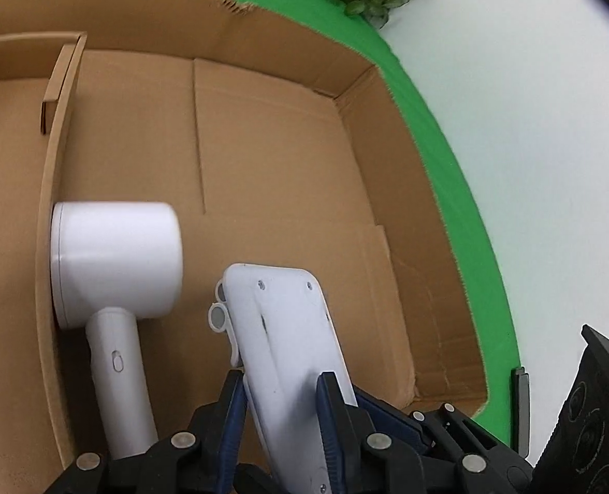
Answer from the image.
- Let me know the depth of point (383, 92). Measure in centimeters. Roughly is fine. Spell it out.
- Twenty-nine centimetres
- Let me know the depth of point (112, 154). Measure in centimeters. Roughly is fine. Spell it out.
- Seventeen centimetres
- Let me know the depth of point (449, 293). Measure in centimeters. Roughly is fine. Spell it out.
- Twenty-four centimetres
- Let me know the depth of point (265, 284). Measure in centimeters. Roughly is fine. Spell it out.
- Thirteen centimetres
- Let me know the depth of point (91, 88). Measure in centimeters. Roughly is fine. Spell it out.
- Eighteen centimetres
- Let me know the depth of point (86, 396). Measure in centimeters. Roughly is fine. Spell it out.
- Eleven centimetres
- How far away does point (315, 301) sit from the point where this was shot in centimeters? Roughly is fine. Spell it out.
- Fourteen centimetres
